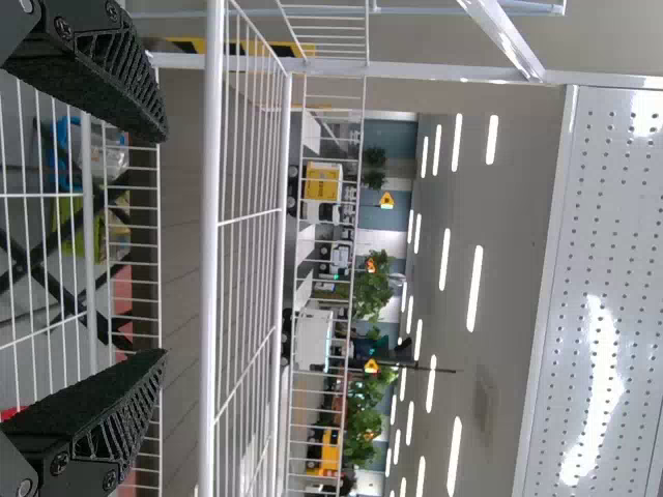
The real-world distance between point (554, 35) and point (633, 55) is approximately 27 cm.
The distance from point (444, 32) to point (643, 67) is 67 cm.
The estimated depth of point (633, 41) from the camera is 135 cm.
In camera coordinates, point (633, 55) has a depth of 136 cm.
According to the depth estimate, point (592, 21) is 136 cm from the camera.
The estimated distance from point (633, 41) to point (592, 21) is 15 cm.
